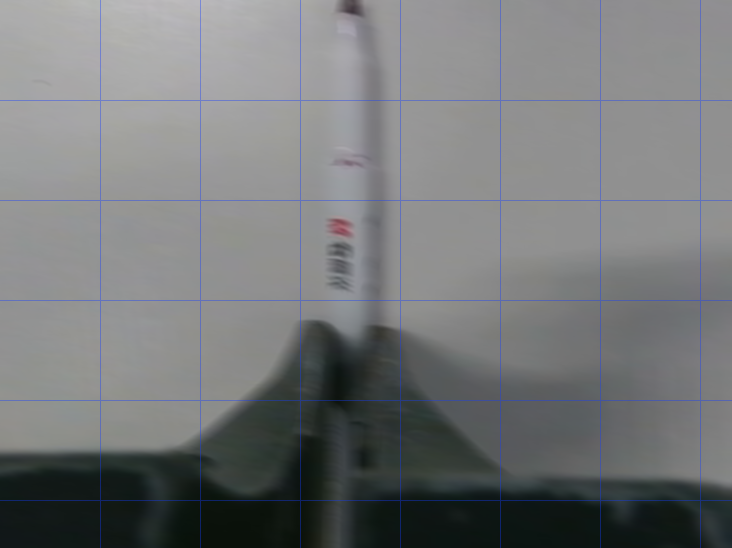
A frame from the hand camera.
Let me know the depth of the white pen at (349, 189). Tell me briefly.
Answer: Depth: 5.4 inches.
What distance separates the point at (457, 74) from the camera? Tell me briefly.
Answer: It's about 5.3 inches away.
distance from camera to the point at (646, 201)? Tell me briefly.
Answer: 5.4 inches or so.
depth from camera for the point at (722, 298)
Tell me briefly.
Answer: The camera is 5.6 inches from the point at (722, 298).
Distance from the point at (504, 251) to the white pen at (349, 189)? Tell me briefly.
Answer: Estimated: 1.4 inches.
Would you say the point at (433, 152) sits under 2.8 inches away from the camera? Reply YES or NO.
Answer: NO
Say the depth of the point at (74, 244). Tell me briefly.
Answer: Around 5.9 inches.
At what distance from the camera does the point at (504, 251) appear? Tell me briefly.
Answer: I'd say 5.6 inches.
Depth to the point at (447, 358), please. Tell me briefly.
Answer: It's about 5.9 inches away.
